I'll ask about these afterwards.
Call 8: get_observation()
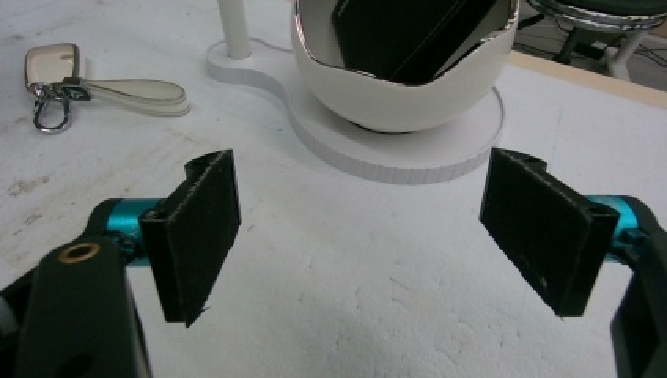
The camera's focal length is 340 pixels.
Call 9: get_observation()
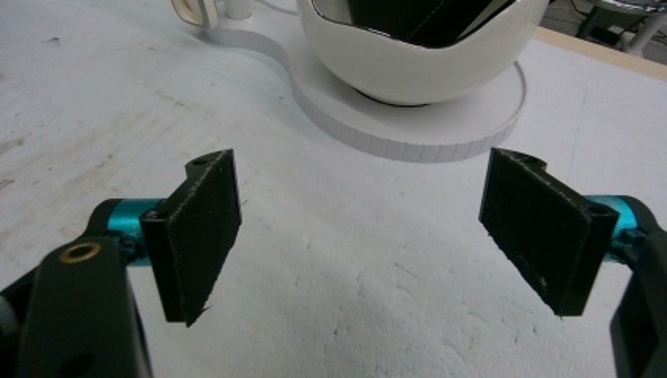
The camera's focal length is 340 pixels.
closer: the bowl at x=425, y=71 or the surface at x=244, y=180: The bowl at x=425, y=71.
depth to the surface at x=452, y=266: 16.5 cm.
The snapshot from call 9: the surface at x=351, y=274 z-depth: 16.0 cm.
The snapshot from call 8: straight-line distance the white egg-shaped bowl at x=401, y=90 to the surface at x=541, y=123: 16.2 cm.
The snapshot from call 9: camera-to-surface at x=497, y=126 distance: 21.1 cm.
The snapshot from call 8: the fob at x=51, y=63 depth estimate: 28.1 cm.
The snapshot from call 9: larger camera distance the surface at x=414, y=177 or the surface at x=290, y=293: The surface at x=414, y=177.
